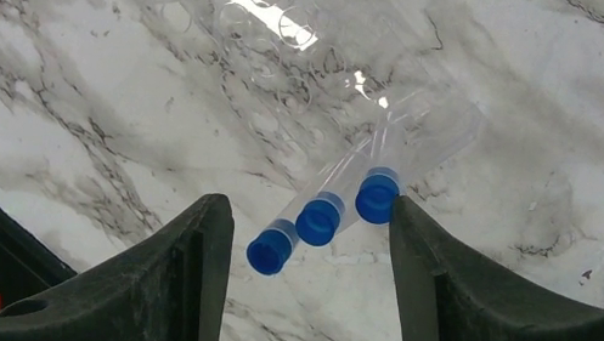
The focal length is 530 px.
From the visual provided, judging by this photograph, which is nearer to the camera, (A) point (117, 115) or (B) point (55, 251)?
(A) point (117, 115)

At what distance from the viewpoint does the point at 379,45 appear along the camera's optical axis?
22.4 centimetres

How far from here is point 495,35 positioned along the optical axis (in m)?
0.206

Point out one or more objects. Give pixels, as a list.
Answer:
- clear plastic rack (247, 3)

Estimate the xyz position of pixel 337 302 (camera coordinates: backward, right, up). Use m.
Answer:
(-0.281, 0.019, -0.069)

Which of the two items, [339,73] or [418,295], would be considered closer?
[418,295]

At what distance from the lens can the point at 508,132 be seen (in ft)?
0.714

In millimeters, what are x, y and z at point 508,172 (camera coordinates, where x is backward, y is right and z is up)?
(-224, 89, -1)

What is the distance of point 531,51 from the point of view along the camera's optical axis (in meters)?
0.203

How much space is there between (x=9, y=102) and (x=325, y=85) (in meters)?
0.199

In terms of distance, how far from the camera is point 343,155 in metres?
0.249

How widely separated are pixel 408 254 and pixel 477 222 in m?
0.142

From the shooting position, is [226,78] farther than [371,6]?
Yes

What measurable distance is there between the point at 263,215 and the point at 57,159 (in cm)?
13.4

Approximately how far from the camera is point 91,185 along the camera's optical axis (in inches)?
12.41

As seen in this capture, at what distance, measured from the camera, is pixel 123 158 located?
299mm

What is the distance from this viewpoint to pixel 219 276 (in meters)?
0.135

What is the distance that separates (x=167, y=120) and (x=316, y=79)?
0.288 ft
